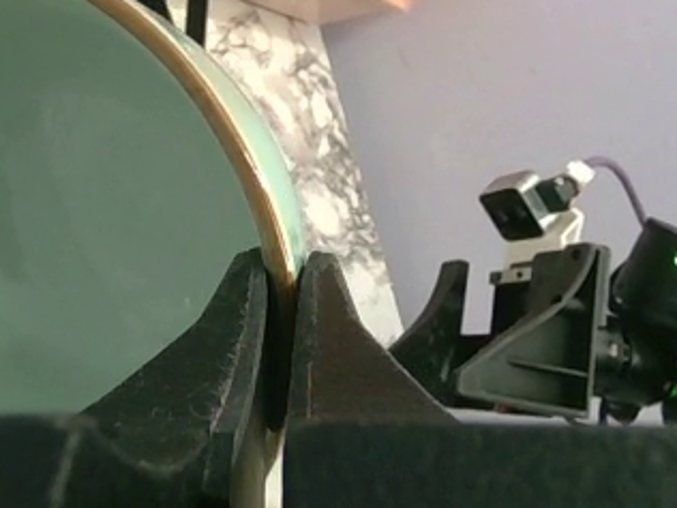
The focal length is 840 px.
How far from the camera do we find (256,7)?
0.750 meters

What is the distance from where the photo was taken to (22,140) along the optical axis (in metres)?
0.179

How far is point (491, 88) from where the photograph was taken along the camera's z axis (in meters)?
0.891

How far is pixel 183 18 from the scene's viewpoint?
0.598 meters

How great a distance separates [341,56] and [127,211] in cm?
79.0

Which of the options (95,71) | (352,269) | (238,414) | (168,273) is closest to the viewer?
(238,414)

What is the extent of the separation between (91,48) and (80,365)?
7.4cm

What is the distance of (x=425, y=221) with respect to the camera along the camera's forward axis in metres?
0.931

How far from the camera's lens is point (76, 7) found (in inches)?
5.64

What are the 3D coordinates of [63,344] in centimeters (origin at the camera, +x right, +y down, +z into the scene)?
(-6.2, 2.0, 19.1)

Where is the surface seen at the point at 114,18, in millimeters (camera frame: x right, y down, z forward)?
(-36, -38, 131)

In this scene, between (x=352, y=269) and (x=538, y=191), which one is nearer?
(x=538, y=191)

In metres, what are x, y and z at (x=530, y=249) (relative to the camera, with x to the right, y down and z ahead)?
(0.130, -0.004, 0.573)

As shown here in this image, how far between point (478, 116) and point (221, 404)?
847mm

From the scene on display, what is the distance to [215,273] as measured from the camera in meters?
0.172

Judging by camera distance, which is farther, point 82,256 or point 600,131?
point 600,131

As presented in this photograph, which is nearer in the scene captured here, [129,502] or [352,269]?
[129,502]

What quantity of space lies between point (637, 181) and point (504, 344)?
45.7cm

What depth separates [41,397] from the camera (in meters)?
0.188

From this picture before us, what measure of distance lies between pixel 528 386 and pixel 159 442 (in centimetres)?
42.7

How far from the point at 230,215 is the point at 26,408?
0.067 m

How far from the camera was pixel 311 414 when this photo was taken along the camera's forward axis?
8.2 cm

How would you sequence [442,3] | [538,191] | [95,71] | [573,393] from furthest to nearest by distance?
[442,3] > [538,191] > [573,393] > [95,71]
